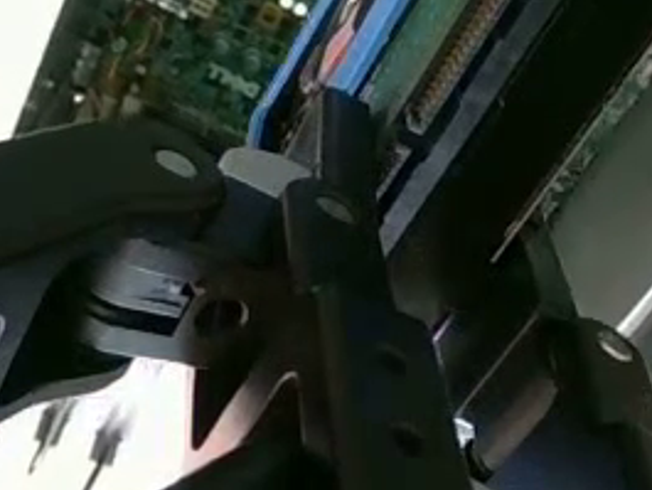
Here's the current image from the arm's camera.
what's the real distance the surface at column 104, row 23 to the surface at column 111, row 252
=> I get 38.6 centimeters.
what's the real distance the surface at column 569, row 92 to the surface at column 23, row 432
=> I get 55.4 centimeters.
what's the real distance the surface at column 168, row 222 to the surface at column 28, row 348
=> I get 1.9 centimeters.
The surface at column 104, row 23 or the surface at column 569, row 92, which one's closer?
=> That would be the surface at column 569, row 92.
Which is farther from the spot the photo was taken from, the surface at column 643, row 156 or the surface at column 23, row 432?
=> The surface at column 23, row 432 is further.
